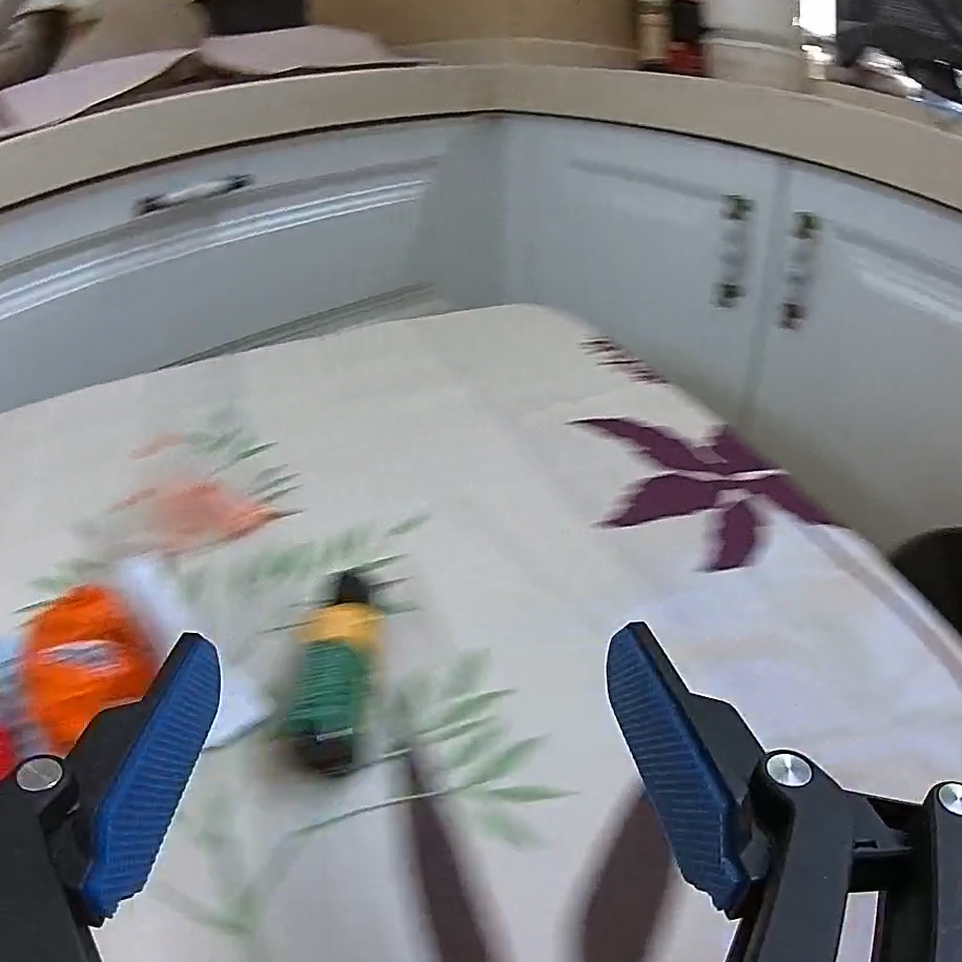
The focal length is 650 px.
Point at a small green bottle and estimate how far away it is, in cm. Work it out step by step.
Pixel: (341, 636)
Opposite edges: (301, 665), (369, 679)
Size in the image = √((369 - 301)² + (679 - 665)²) = 69 px
True size ≈ 2.1 cm
Depth = focal length · true size / size in the image = 650 · 2.1 / 69 = 19.8 cm
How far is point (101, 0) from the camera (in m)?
0.786
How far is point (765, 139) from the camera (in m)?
0.469
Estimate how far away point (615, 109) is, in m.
0.594
